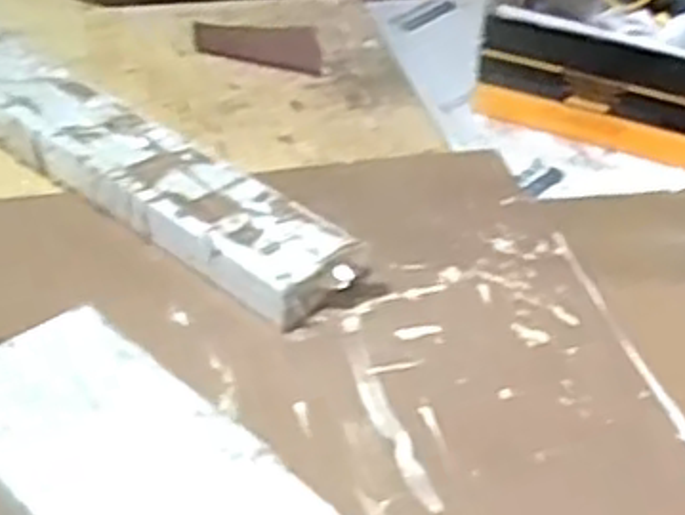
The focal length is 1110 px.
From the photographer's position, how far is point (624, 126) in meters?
0.98

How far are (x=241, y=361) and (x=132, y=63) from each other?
396mm

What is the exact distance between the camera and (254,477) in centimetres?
49.7

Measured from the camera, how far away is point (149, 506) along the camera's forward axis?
483 mm

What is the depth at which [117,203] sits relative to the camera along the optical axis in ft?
2.69

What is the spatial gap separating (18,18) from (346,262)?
1.682 ft

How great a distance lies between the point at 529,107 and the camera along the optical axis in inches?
39.31

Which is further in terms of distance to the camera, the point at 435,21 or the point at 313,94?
the point at 435,21

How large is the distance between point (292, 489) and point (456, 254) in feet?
1.23

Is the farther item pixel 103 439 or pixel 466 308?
pixel 466 308

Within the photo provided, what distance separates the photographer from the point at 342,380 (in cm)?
72.7

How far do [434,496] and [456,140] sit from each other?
1.343ft

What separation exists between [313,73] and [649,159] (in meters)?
0.31

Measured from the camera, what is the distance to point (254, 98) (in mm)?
984

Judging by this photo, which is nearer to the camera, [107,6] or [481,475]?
[481,475]

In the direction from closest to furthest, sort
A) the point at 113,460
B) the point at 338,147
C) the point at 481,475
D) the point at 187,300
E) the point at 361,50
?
the point at 113,460, the point at 481,475, the point at 187,300, the point at 338,147, the point at 361,50

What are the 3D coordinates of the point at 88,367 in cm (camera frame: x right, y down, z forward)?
(-12.6, 5.5, 54.3)

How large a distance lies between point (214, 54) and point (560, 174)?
13.21 inches

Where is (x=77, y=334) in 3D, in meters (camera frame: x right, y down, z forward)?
(-0.136, 0.040, 0.561)

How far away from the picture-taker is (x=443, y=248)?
0.84 metres

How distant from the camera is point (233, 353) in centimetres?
73.8

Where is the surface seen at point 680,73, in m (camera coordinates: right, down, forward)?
(0.280, -0.153, 0.957)

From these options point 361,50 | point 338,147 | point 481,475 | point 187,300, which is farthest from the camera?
point 361,50
